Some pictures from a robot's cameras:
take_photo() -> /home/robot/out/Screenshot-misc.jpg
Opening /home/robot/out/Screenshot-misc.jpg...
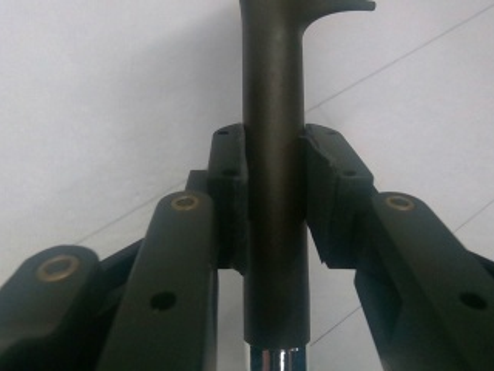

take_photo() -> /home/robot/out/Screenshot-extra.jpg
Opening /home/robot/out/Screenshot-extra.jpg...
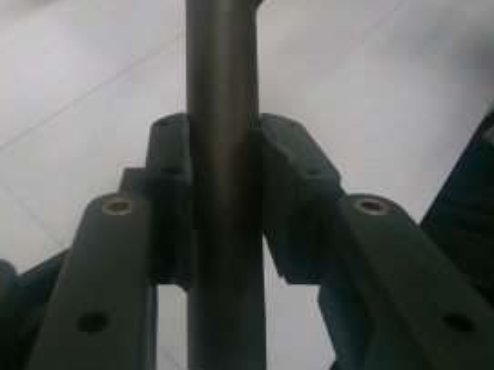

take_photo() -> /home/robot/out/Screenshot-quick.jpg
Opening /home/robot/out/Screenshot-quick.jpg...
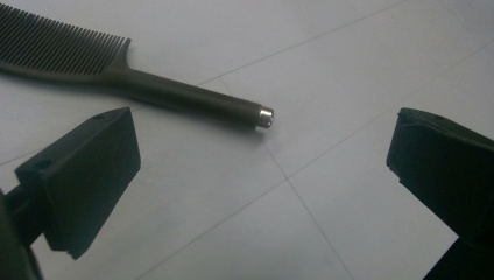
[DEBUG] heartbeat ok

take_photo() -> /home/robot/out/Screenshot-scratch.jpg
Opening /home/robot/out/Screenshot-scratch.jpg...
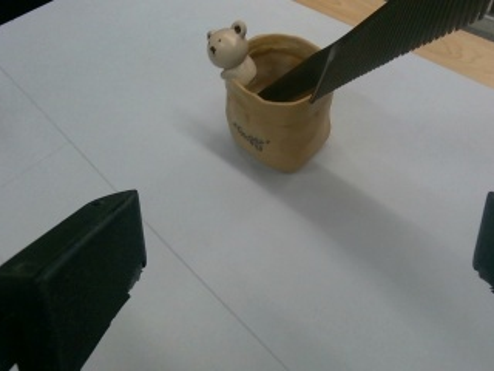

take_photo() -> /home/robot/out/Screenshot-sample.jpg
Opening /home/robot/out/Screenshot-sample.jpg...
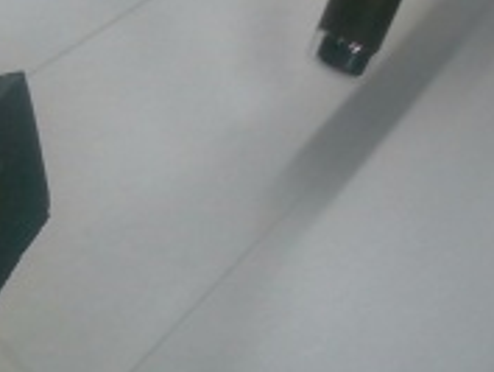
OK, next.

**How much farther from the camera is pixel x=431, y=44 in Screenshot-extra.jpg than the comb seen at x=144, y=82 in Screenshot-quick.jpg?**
18.6 cm

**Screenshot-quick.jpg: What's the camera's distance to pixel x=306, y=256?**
16.2 cm

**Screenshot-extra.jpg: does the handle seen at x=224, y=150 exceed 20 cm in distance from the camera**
no

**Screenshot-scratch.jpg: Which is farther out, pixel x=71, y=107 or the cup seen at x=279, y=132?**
pixel x=71, y=107

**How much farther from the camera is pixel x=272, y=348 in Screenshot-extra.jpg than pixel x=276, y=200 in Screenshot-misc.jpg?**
9.5 cm

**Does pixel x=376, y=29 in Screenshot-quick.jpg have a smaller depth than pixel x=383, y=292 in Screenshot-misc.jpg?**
no

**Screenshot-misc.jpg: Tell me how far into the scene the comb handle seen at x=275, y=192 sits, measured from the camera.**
9.9 cm

